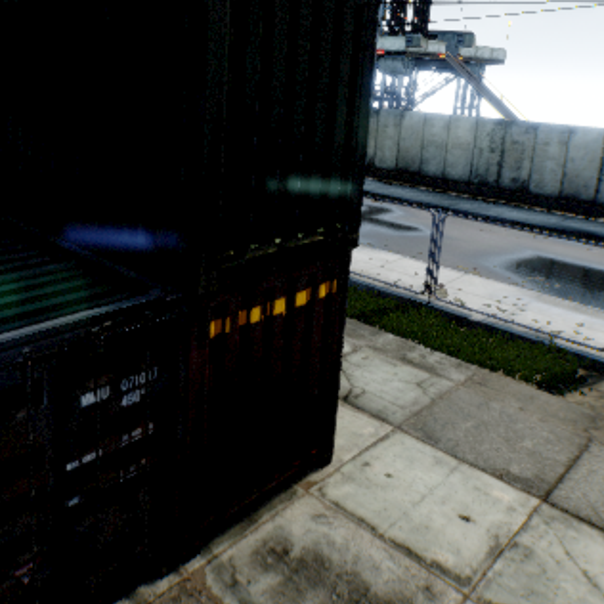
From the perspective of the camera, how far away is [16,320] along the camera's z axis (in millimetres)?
5106

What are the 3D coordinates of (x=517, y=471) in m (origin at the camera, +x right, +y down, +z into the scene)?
(2.79, 2.14, 9.01)

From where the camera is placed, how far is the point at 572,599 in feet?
23.3

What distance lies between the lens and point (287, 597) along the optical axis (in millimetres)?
6614

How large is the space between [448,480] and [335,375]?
203 centimetres

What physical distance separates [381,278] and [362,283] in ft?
2.47

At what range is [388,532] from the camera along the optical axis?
764cm

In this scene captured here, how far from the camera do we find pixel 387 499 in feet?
26.7

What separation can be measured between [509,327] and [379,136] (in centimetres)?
1798

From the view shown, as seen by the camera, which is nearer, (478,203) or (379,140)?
(478,203)

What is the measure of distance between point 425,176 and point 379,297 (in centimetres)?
1566

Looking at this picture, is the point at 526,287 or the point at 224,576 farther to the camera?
the point at 526,287

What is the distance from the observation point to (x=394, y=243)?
20007mm

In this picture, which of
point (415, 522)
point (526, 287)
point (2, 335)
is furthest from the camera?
point (526, 287)

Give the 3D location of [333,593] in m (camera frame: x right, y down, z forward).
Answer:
(0.26, 2.83, 6.74)

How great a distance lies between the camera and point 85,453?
5.38 meters

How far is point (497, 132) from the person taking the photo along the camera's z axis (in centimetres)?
2601

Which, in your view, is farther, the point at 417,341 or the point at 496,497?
the point at 417,341

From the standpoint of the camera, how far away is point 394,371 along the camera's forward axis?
1132 centimetres

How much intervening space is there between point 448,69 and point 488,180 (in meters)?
17.8

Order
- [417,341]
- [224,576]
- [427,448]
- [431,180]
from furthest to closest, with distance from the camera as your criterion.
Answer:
[431,180], [417,341], [427,448], [224,576]

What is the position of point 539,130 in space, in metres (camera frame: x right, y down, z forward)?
(9.40, -7.02, 24.98)

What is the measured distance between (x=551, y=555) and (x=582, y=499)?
127cm
